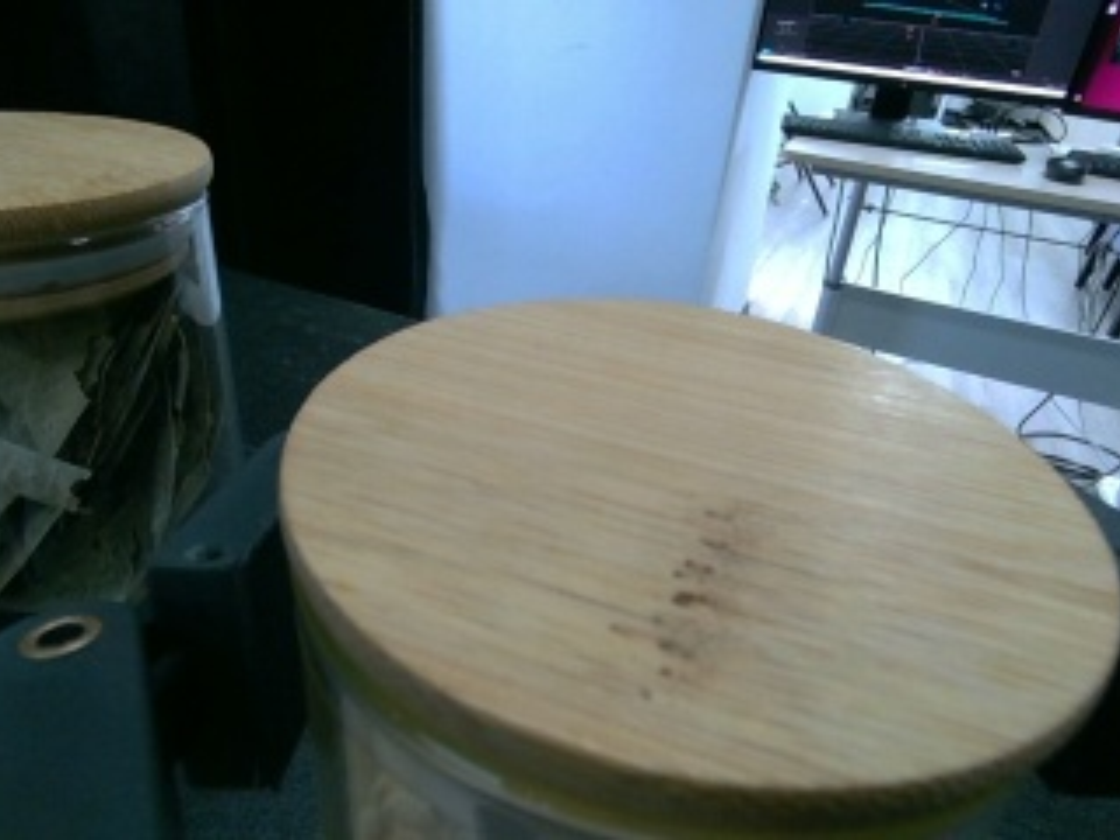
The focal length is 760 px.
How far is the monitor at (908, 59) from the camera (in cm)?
141.2
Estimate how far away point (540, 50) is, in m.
1.63
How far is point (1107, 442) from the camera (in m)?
1.89
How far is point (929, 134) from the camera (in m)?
1.49
